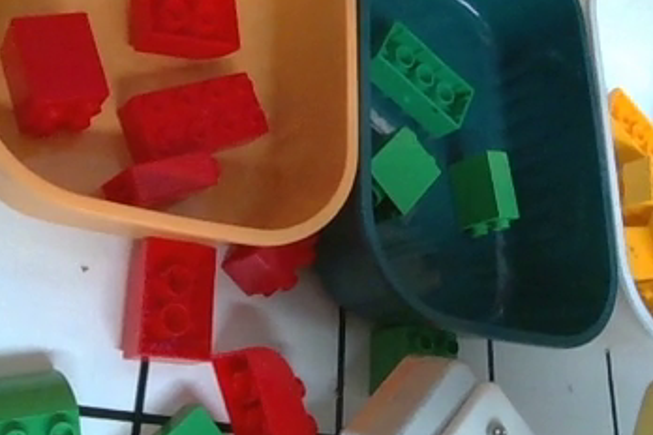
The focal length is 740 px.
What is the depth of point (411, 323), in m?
0.342
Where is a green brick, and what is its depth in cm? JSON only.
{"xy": [27, 413], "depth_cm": 25.5}
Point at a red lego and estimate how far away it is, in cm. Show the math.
Pixel: (57, 79)
Edge pixels: (39, 15), (69, 129)
Size in the image = √((69 − 39)² + (129 − 15)²) = 118 px
True size ≈ 4.8 cm
Distance from the camera = focal length × true size ÷ size in the image = 740 × 4.8 ÷ 118 = 30.1 cm
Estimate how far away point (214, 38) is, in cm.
35.5
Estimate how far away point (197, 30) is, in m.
0.352
